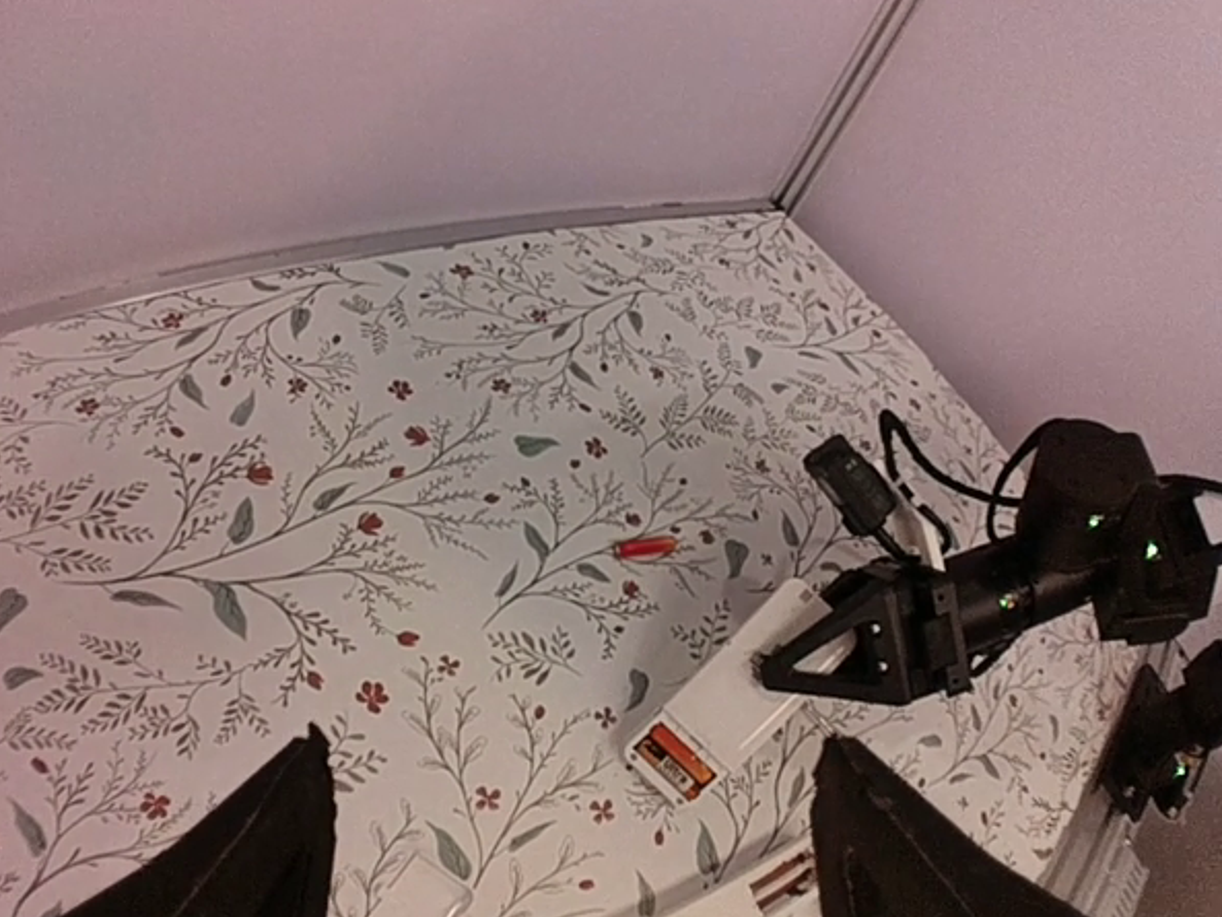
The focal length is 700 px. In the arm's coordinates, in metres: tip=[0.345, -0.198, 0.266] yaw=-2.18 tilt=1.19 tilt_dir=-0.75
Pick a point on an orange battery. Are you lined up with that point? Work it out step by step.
Orange battery: at (679, 759)
Going straight down, the gripper lands at: (387, 874)
Offset right in the picture ≈ 0.147 m
Offset up in the picture ≈ 0.070 m
Picture right, in the arm's axes = (cos(yaw), sin(yaw)) = (cos(-2.18), sin(-2.18)) = (-0.572, -0.820)
Picture up, in the arm's axes = (-sin(yaw), cos(yaw)) = (0.820, -0.572)
Move = offset right × picture right + offset up × picture up = 0.147 × (-0.572, -0.820) + 0.070 × (0.820, -0.572) = (-0.027, -0.161) m
Target = tip + move = (0.345, -0.198) + (-0.027, -0.161) = (0.318, -0.359) m
Length of the move = √((-0.027)² + (-0.161)²) = 0.163 m
Lined up (within 0.02 m)? 0.163 ≥ 0.02, so no
